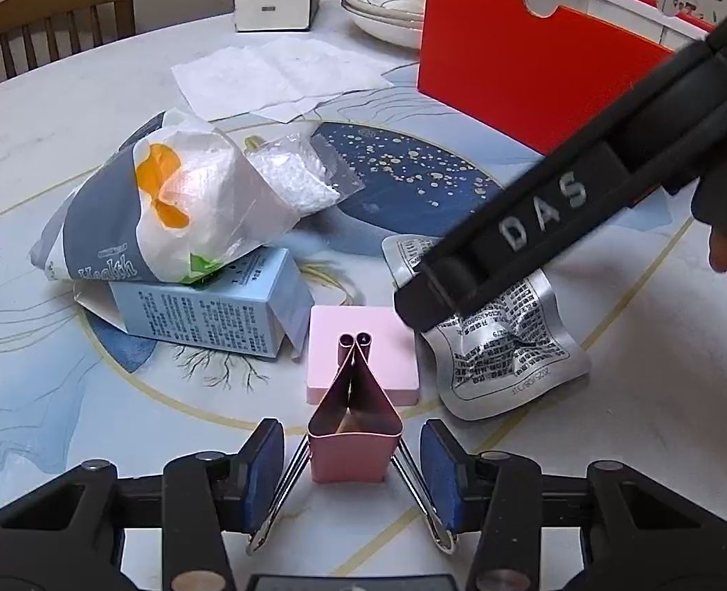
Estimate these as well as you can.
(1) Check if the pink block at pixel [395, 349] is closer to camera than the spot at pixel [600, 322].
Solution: yes
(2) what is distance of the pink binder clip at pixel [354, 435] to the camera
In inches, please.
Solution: about 5.3 inches
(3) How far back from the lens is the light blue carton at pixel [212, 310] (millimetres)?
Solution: about 187 millimetres
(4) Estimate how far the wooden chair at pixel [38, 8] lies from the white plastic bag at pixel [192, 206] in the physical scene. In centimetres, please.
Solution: about 107.6 centimetres
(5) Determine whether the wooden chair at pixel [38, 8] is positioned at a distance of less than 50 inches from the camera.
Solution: yes
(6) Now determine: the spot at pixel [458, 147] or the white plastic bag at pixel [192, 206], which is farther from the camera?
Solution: the spot at pixel [458, 147]
